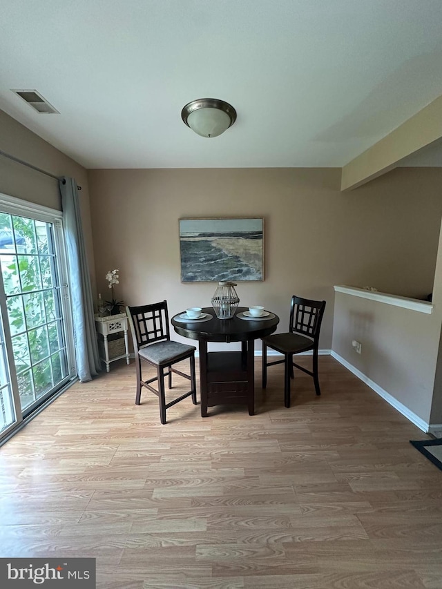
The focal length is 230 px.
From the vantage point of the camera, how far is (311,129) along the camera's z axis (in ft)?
7.02

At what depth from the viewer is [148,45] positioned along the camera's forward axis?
4.17 feet

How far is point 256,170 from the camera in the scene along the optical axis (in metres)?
3.05

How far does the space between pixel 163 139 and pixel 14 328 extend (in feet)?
7.22

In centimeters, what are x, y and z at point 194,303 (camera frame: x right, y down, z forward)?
(-37, 12, 325)

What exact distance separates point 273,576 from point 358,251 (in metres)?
3.27

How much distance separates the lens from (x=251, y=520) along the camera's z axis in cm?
123

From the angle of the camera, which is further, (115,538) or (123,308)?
(123,308)

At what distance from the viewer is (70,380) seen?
8.85 ft

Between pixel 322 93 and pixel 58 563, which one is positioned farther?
pixel 322 93

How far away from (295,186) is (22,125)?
2901 mm

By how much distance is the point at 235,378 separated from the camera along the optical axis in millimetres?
2021

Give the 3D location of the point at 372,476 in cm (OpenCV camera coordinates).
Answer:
(95, 114, 147)

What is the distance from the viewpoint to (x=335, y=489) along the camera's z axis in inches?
54.4

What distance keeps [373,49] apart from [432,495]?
101 inches

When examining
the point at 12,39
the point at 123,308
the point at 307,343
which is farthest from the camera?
the point at 123,308

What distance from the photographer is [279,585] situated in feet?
3.24

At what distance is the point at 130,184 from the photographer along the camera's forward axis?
3.06 m

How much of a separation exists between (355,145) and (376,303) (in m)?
1.68

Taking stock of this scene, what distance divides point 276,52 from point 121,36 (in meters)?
0.84

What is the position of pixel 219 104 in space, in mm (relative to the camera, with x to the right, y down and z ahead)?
(-8, -1416, 1738)

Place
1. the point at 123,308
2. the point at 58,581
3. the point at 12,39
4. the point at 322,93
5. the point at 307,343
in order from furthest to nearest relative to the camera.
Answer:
the point at 123,308
the point at 307,343
the point at 322,93
the point at 12,39
the point at 58,581

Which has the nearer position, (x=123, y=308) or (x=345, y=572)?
(x=345, y=572)
